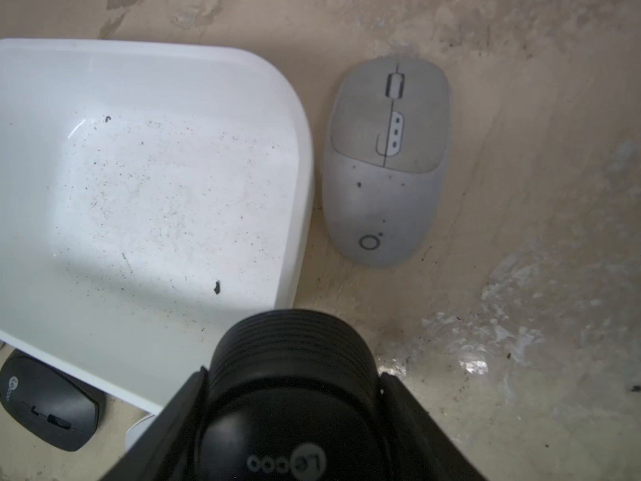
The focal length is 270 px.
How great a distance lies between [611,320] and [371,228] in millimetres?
130

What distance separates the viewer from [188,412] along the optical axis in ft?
0.24

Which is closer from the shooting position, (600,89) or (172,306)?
(600,89)

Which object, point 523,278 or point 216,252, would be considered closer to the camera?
point 523,278

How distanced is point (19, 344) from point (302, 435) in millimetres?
192

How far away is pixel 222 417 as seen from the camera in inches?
2.74

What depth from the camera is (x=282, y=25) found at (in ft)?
0.61

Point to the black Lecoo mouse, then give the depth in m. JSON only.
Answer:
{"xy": [289, 396], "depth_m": 0.071}

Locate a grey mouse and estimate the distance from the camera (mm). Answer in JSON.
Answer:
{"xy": [386, 166], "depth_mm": 135}

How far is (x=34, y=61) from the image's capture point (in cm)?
15.1

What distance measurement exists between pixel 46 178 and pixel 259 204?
0.631 feet

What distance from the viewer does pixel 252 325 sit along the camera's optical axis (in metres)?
0.09

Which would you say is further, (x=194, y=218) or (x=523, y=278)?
(x=194, y=218)

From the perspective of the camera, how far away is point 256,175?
18.8cm

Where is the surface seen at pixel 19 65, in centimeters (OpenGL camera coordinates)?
(-19.6, 10.6, -15.6)

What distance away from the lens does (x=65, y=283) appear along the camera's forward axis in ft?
0.70

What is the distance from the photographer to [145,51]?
13.0 centimetres

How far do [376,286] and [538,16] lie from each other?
166 millimetres

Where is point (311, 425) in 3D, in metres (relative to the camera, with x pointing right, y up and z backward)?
(-0.003, -0.045, -0.070)
